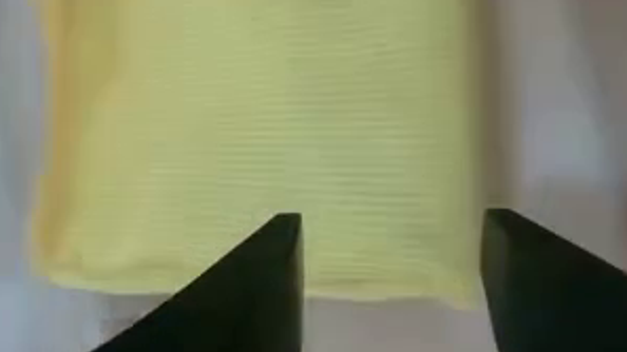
closer: pixel (433, 327) or pixel (51, 317): Pixel (433, 327).
depth of the yellow towel near (256, 11): 15.8 centimetres.
distance pixel (62, 230) to the yellow towel near (256, 11): 7.9 centimetres.
pixel (317, 119) z distance from camera: 15.1 centimetres.
